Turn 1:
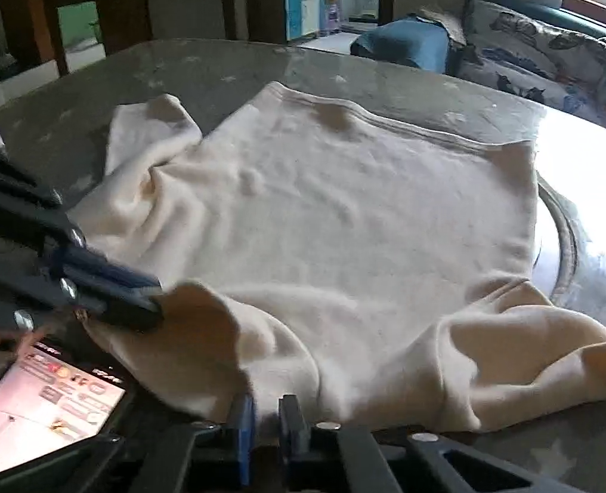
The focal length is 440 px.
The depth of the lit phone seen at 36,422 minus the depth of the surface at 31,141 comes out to -0.265 meters.
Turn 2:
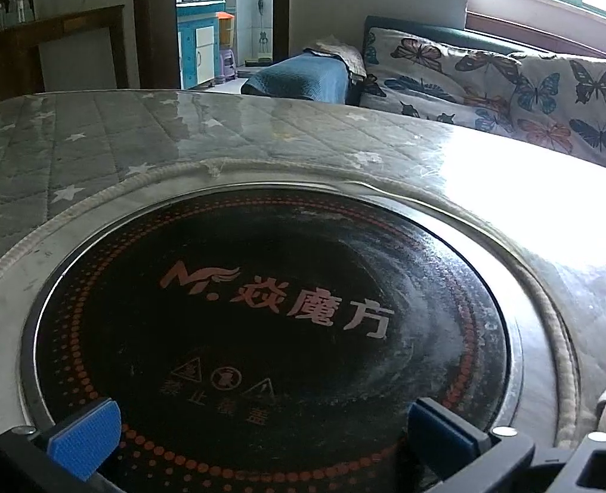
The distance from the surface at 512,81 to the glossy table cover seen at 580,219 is 1.394 meters.
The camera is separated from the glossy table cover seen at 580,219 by 0.297 meters.
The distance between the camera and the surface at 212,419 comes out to 0.146 meters.
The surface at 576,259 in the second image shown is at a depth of 0.248 meters.
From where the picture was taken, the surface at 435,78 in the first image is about 0.561 meters away.
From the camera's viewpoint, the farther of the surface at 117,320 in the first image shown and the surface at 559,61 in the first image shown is the surface at 559,61 in the first image shown.
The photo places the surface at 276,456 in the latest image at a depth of 0.135 meters.
